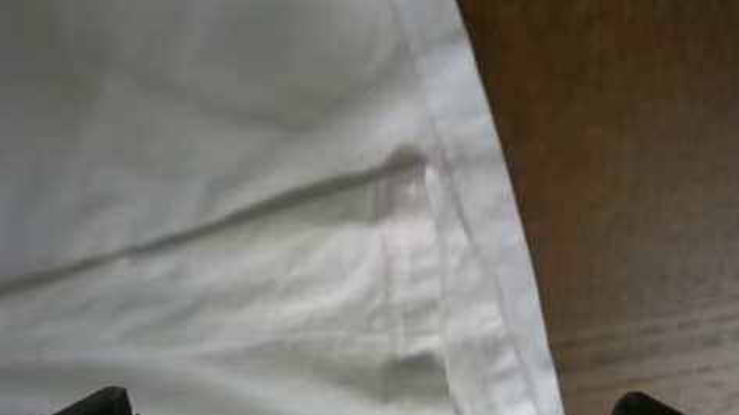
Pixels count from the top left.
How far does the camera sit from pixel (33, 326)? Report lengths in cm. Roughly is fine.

24 cm

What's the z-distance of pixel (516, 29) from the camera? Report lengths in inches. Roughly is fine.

7 in

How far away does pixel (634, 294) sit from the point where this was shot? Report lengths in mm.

180 mm

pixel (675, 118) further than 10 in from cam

no

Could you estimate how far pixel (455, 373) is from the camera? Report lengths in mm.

198 mm

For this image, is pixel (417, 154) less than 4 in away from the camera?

no

